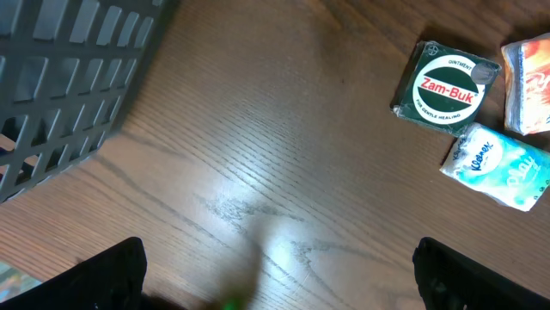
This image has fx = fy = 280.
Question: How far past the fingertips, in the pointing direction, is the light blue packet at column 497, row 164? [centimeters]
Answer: 13.5cm.

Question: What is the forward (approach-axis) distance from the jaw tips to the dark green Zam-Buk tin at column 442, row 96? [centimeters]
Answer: 15.8cm.

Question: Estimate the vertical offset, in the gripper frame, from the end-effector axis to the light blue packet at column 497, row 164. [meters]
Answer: Down by 0.037m.

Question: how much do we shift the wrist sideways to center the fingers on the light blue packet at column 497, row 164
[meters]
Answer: Right by 0.186m.

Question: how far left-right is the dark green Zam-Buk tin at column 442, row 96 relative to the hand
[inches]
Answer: Right by 5.4in.

